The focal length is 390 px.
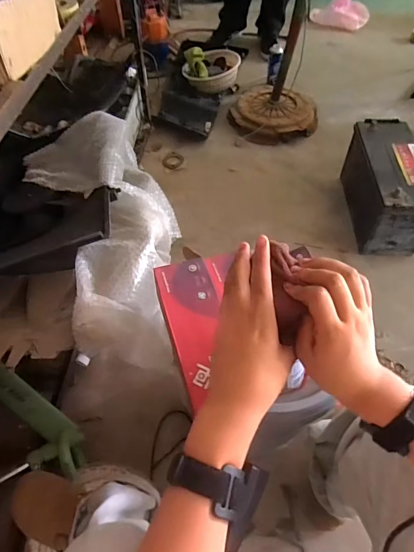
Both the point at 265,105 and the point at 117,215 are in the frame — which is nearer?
the point at 117,215

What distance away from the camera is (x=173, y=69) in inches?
67.20

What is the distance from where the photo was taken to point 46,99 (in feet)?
4.620

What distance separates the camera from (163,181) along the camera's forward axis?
1.386 meters

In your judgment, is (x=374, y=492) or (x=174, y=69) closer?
(x=374, y=492)

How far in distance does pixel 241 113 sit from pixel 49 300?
1166 millimetres

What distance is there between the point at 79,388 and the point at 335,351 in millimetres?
773

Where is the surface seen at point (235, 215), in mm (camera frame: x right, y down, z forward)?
(95, -201, 1305)

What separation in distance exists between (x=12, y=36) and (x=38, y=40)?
0.228ft

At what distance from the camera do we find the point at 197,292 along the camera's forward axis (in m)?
0.584

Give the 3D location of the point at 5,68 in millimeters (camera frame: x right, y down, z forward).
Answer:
(-343, -353, 663)

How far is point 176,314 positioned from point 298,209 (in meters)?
0.870

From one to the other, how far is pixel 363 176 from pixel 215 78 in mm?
859

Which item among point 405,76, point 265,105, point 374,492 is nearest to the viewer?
point 374,492

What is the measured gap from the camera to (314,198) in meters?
1.320

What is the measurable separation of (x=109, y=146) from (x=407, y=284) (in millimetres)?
910

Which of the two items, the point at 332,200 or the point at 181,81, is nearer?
the point at 332,200

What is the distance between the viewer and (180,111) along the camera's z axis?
1611mm

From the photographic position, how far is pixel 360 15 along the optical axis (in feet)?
6.870

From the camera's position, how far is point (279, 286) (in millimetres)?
359

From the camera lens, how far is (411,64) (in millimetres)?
1955

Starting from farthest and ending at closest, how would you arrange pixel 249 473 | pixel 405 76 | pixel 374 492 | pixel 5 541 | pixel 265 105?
pixel 405 76, pixel 265 105, pixel 5 541, pixel 374 492, pixel 249 473

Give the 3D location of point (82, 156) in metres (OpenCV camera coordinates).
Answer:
(-0.322, -0.310, 1.008)
